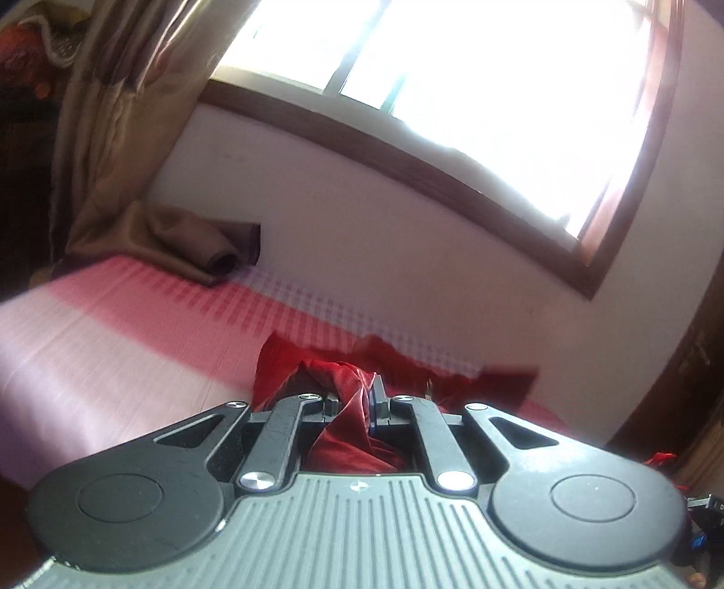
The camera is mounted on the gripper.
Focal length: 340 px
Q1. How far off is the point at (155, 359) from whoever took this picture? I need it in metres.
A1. Roughly 0.401 m.

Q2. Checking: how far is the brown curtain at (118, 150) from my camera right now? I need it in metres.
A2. Roughly 0.565 m.

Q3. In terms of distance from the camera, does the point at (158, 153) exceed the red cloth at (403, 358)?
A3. Yes.

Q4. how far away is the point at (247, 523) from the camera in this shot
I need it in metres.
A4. Roughly 0.052 m.

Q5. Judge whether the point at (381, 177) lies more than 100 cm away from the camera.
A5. No.

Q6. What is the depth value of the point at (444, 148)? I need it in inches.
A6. Roughly 26.6 in.

